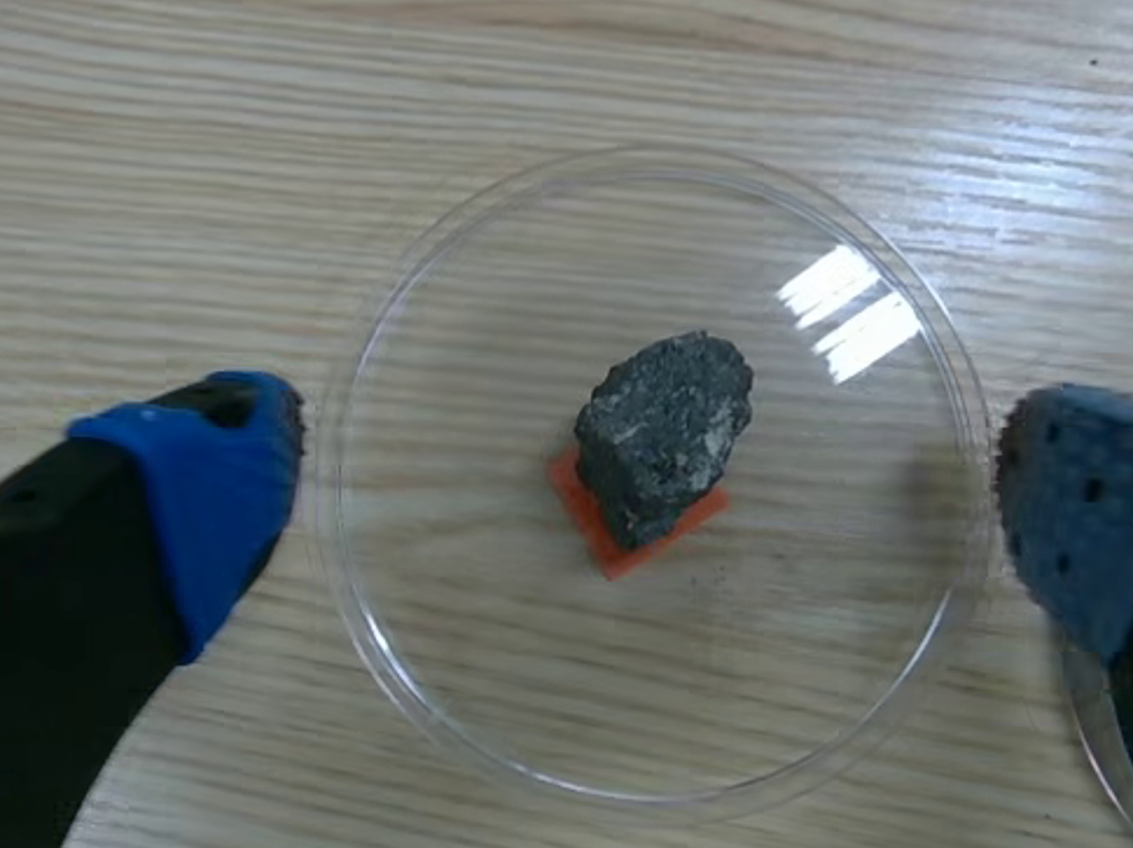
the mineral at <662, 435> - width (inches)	0.8
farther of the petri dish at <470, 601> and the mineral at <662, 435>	petri dish
